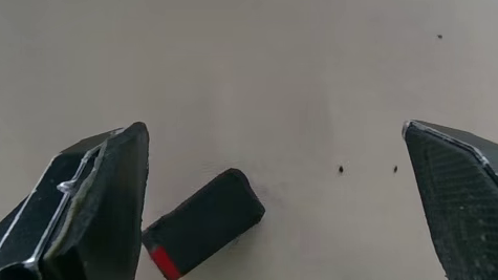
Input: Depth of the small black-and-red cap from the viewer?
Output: The camera is 0.113 m from the small black-and-red cap.
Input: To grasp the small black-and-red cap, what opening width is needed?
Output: I'd say 0.016 m.
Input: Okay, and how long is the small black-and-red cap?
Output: It's about 0.033 m long.
